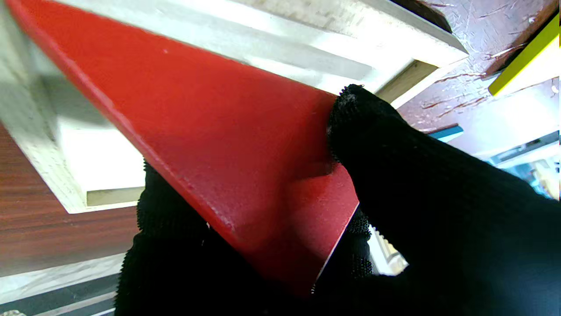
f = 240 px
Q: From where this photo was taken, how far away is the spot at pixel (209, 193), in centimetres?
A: 6.9 cm
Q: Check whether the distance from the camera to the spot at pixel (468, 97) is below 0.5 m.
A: Yep
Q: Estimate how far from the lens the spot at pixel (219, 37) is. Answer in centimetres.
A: 8.4 cm
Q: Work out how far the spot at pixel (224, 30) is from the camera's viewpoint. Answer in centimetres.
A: 8.2 cm
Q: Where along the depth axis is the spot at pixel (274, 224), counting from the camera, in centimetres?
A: 7.7 cm
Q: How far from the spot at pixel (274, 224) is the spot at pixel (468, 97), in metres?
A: 0.198 m
